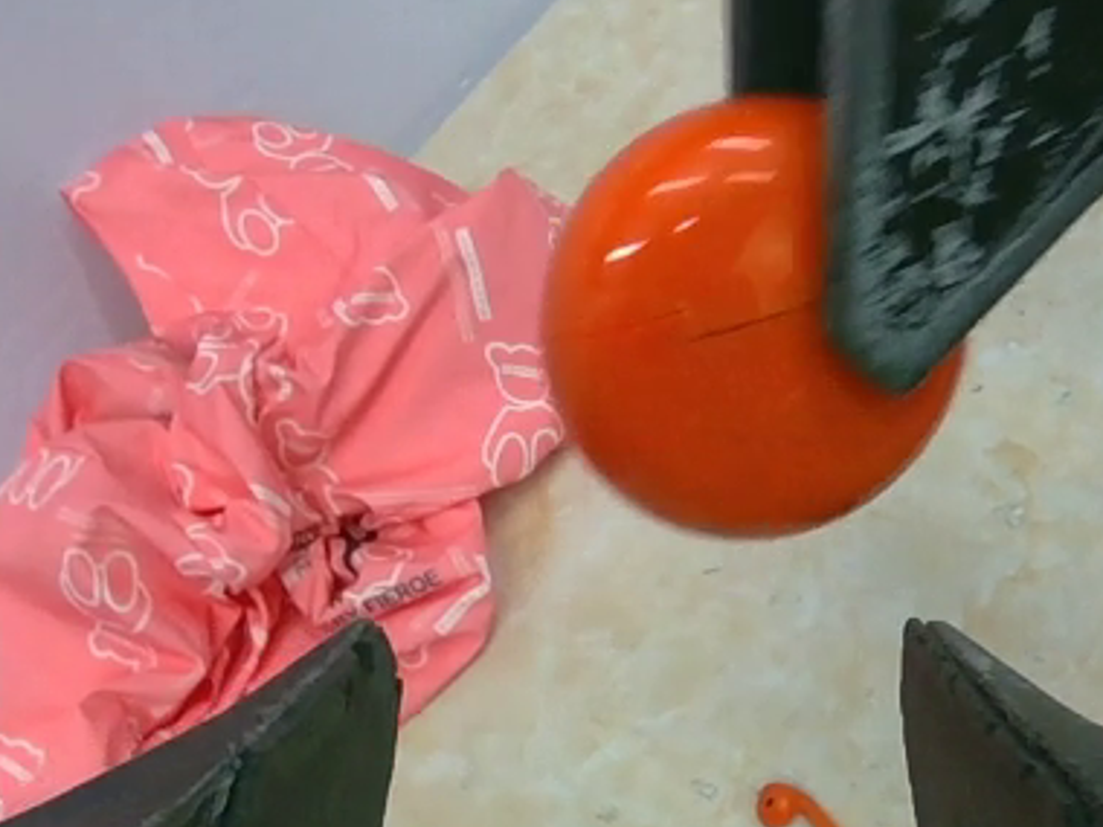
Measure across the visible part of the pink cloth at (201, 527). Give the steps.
Actual size ≈ 21.3 cm
Edge pixels: (24, 458), (486, 638)
Size in pixels = √((486 − 24)² + (638 − 458)²) = 496 px
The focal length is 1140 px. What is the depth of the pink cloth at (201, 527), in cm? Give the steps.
Depth = focal length × actual size / size in pixels = 1140 × 21.3 / 496 = 49.0 cm
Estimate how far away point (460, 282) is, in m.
0.48
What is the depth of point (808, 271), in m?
0.11
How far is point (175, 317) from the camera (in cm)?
54.0
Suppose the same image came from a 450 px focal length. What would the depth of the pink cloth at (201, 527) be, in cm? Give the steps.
Depth = focal length × actual size / size in pixels = 450 × 21.3 / 496 = 19.3 cm
